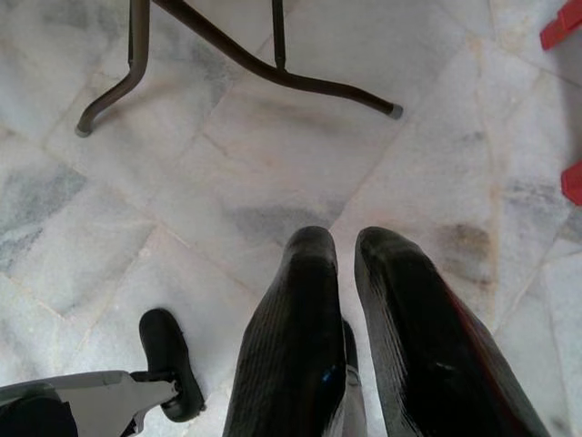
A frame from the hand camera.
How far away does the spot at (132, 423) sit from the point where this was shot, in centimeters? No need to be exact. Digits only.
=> 45
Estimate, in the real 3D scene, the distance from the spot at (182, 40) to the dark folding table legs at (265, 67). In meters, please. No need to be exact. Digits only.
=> 0.33
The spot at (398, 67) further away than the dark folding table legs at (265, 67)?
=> yes
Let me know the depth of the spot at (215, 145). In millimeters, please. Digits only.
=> 723
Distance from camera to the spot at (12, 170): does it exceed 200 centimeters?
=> no
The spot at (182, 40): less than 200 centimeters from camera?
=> yes
